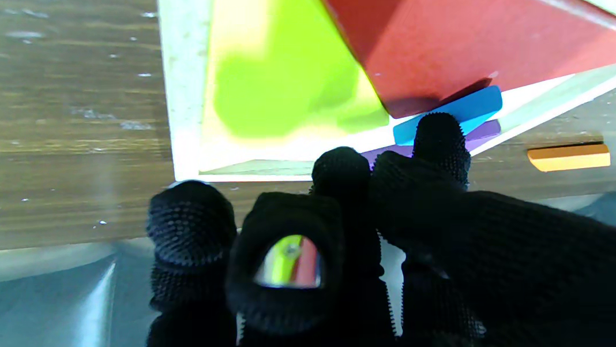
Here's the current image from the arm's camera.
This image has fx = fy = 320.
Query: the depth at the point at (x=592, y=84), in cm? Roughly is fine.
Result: 12 centimeters, roughly.
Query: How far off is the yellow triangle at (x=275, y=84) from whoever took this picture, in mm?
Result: It's roughly 97 millimeters from the lens.
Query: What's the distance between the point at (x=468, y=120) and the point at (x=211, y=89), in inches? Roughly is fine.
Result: Best guess: 4 inches.
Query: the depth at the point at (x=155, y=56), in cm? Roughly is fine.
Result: Close to 9 centimeters.
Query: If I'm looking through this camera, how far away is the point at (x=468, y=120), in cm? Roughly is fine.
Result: I'd say 11 centimeters.
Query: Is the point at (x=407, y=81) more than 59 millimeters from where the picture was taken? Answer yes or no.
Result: Yes.
